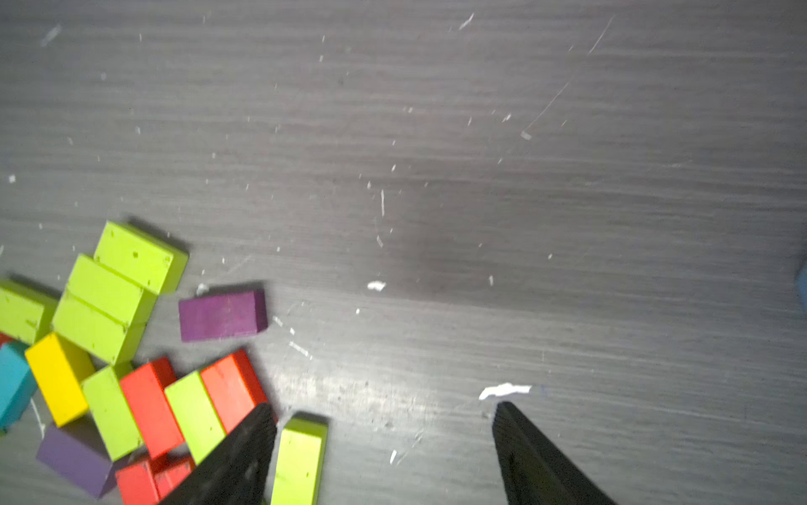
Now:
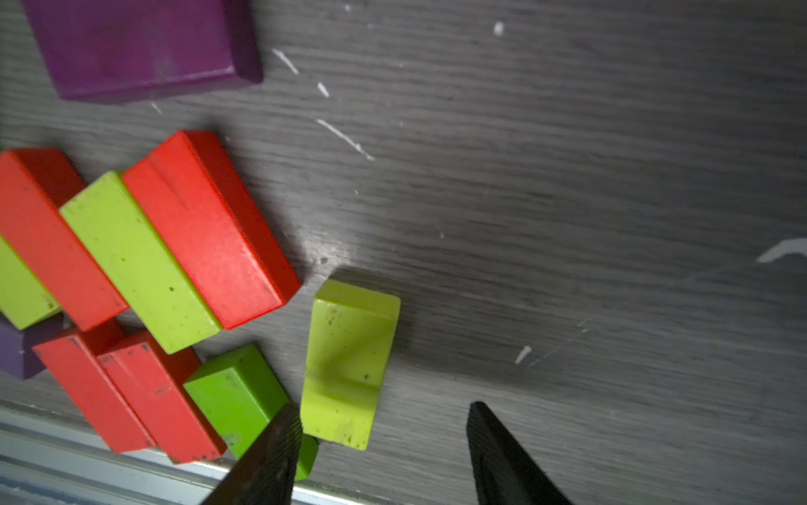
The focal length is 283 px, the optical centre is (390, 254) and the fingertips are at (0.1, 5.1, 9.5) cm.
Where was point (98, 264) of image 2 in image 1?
[175, 417]
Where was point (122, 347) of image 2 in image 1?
[172, 468]
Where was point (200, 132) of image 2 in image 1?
[238, 350]
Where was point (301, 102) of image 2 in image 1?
[283, 336]
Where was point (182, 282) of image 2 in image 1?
[217, 424]
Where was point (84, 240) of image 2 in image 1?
[172, 404]
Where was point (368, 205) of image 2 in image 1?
[311, 379]
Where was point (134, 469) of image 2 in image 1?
out of view
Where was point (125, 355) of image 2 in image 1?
[172, 473]
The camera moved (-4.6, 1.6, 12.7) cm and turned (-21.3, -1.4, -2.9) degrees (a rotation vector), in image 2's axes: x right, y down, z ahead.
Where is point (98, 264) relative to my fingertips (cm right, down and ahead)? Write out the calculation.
Same point in image 1: (175, 417)
Lens distortion: small
Without the rotation = (175, 417) rotated by (21.3, 1.4, 2.9) degrees = (205, 287)
Shift in x = 205 − 98 = 107 px
Pixels from centre = 205 − 390 = -185 px
Depth = (focal length × move right − pixels from centre × move ahead) ÷ shift = (283 × (-4.6) − (-185) × 12.7) ÷ 107 = (-1301.8 − (-2349.5)) ÷ 107 = 1047.7 ÷ 107 = 9.8 cm
Right of the camera = (x − centre x) × depth ÷ focal length = (98 − 390) × 9.8 ÷ 283 = -10.1 cm
Down from the camera = (y − centre y) × depth ÷ focal length = (264 − 254) × 9.8 ÷ 283 = 0.3 cm
From the fingertips = (right, down, depth) − fingertips = (-10.1, 0.3, 9.8) − (0.1, 5.1, 9.5) = (-10.2, -4.8, 0.3) cm
Between the fingers? no
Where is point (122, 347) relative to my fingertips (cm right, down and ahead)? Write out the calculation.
Same point in image 1: (172, 468)
Lens distortion: small
Without the rotation = (172, 468) rotated by (21.3, 1.4, 2.9) degrees = (211, 324)
Shift in x = 211 − 122 = 89 px
Pixels from centre = 211 − 390 = -179 px
Depth = (focal length × move right − pixels from centre × move ahead) ÷ shift = (283 × (-4.6) − (-179) × 12.7) ÷ 89 = (-1301.8 − (-2273.3)) ÷ 89 = 971.5 ÷ 89 = 10.9 cm
Right of the camera ≈ -10.4 cm
Down from the camera ≈ 3.4 cm
From the fingertips = (right, down, depth) − fingertips = (-10.4, 3.4, 10.9) − (0.1, 5.1, 9.5) = (-10.5, -1.7, 1.4) cm
Between the fingers? no
